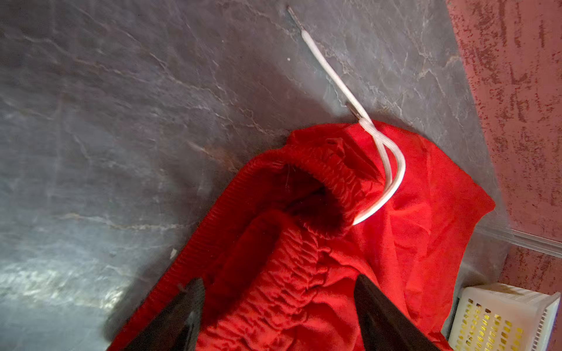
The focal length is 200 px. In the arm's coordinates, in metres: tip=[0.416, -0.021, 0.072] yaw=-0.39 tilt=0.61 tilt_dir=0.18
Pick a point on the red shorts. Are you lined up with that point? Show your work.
Red shorts: pixel (426, 197)
Going straight down, the gripper lands at: (234, 236)
Error right in the picture ≈ 0.224 m
Error up in the picture ≈ 0.004 m
Picture right, in the arm's axes = (cos(yaw), sin(yaw)) = (cos(-0.39), sin(-0.39)) = (0.925, -0.380)
Picture up, in the arm's axes = (-sin(yaw), cos(yaw)) = (0.380, 0.925)
Move = error right × picture right + error up × picture up = 0.224 × (0.925, -0.380) + 0.004 × (0.380, 0.925) = (0.209, -0.081) m
Target = tip + move = (0.416, -0.021) + (0.209, -0.081) = (0.625, -0.102) m
Distance to move = √(0.209² + (-0.081)²) = 0.224 m
Lined up (within 0.02 m)? 0.224 ≥ 0.02, so no
